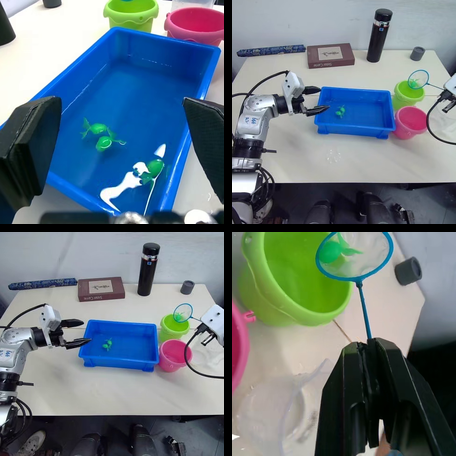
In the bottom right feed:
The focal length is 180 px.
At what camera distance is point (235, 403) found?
0.628ft

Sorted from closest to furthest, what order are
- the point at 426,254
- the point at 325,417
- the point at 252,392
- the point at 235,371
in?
1. the point at 325,417
2. the point at 235,371
3. the point at 252,392
4. the point at 426,254

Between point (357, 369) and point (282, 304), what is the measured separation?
0.408 ft

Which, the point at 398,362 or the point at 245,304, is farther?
the point at 245,304

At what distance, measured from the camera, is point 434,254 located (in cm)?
52.5

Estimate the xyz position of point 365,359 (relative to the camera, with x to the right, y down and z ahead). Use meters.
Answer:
(0.009, 0.007, 0.077)

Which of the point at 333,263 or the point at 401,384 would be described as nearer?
the point at 401,384

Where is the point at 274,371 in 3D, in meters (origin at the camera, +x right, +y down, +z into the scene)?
(-0.085, 0.033, 0.227)

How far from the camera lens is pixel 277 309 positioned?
0.183 meters

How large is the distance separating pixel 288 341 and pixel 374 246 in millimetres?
157

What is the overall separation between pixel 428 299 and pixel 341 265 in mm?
586

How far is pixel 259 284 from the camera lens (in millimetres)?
160

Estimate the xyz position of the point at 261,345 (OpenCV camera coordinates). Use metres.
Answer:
(-0.099, 0.001, 0.224)

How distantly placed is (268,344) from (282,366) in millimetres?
33

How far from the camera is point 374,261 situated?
164 mm

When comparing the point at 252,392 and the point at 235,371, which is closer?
the point at 235,371

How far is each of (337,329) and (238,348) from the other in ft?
0.635

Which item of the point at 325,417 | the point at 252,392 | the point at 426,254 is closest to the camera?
the point at 325,417

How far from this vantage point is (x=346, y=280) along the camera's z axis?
16.1 cm

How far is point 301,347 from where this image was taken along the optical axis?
25.9 cm

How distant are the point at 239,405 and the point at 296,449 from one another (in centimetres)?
8.8

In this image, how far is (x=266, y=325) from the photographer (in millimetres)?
233

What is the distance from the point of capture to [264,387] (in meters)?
0.215
